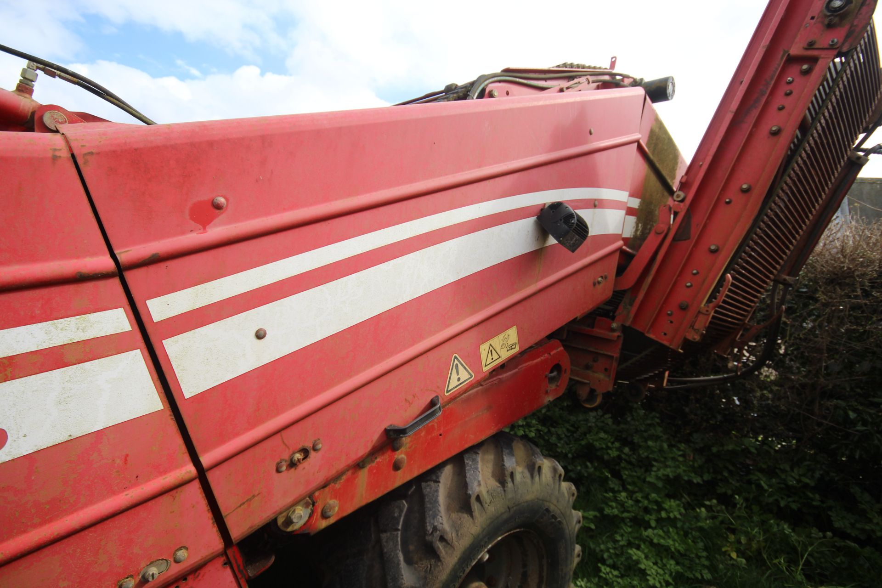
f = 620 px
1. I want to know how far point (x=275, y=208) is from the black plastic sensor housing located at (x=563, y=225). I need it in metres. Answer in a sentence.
The black plastic sensor housing located at (x=563, y=225) lies at a distance from point (x=275, y=208) of about 0.97 m.
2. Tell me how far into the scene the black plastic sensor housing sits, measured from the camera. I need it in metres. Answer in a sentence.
The depth of the black plastic sensor housing is 2.00 m.
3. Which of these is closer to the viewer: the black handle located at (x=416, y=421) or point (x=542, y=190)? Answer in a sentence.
Depth-wise, of the black handle located at (x=416, y=421) and point (x=542, y=190), the nearer is the black handle located at (x=416, y=421).
